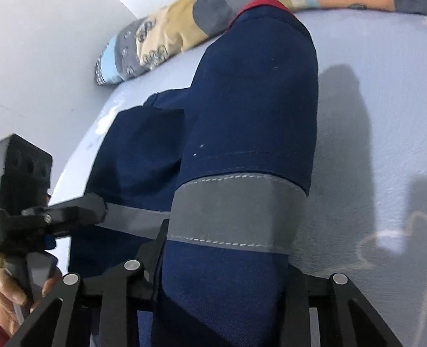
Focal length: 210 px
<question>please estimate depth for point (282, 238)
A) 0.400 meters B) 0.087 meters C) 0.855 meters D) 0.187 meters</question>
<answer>B</answer>
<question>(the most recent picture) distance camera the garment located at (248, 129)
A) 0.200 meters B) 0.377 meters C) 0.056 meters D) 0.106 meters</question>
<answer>D</answer>
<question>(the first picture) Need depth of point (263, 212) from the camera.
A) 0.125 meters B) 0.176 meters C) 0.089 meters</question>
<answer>C</answer>
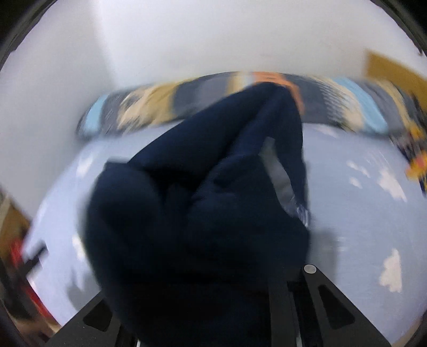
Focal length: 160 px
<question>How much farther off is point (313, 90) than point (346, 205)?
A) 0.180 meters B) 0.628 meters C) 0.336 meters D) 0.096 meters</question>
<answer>A</answer>
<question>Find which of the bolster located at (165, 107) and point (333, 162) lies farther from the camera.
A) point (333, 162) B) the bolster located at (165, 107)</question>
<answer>B</answer>
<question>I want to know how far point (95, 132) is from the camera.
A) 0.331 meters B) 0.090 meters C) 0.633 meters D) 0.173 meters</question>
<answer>C</answer>
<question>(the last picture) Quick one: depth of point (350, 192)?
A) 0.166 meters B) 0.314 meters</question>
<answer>B</answer>
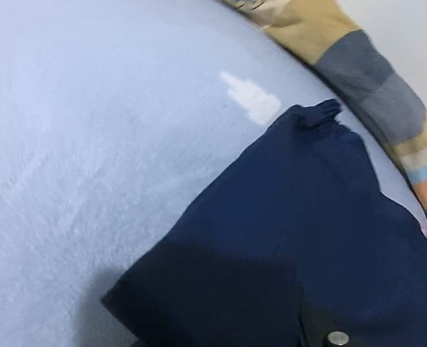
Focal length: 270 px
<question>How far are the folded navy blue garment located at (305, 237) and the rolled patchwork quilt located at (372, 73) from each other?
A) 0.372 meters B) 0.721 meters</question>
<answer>A</answer>
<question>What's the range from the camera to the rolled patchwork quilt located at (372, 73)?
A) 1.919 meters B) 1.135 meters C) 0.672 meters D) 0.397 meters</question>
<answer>D</answer>
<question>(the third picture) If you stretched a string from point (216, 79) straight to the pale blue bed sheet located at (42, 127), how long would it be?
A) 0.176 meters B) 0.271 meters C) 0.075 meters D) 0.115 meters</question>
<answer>A</answer>
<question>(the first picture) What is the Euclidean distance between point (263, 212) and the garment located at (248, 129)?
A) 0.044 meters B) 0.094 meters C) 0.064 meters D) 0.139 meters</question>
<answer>A</answer>
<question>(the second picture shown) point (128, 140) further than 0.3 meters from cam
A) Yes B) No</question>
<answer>A</answer>
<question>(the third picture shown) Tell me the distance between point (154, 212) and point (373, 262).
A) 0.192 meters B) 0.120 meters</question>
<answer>A</answer>
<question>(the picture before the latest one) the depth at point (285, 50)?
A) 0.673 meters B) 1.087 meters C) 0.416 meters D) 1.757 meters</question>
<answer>A</answer>
